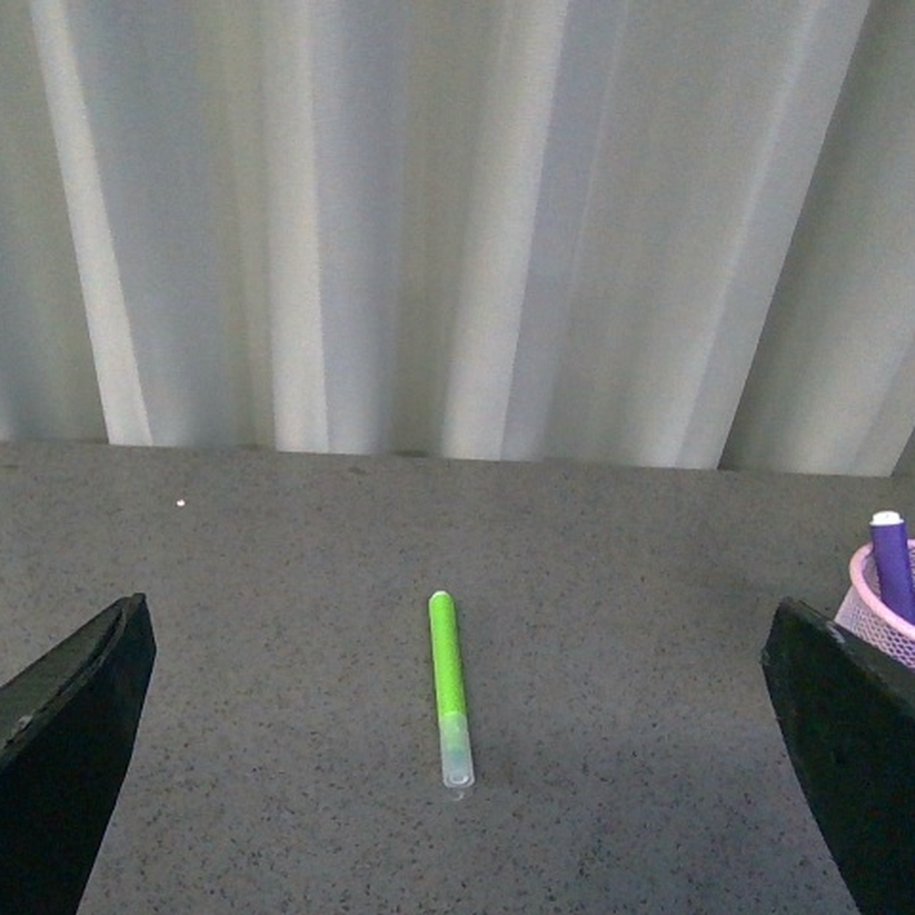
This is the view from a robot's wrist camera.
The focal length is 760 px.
Operator: hmm, the purple pen at column 889, row 532... left of my hand or right?
(A) right
(B) left
Robot: A
Operator: What is the depth gap between the gripper fingertips and the purple pen at column 889, row 532, along the approach direction only?
(A) 169 mm
(B) 114 mm
(C) 372 mm
(D) 250 mm
Robot: D
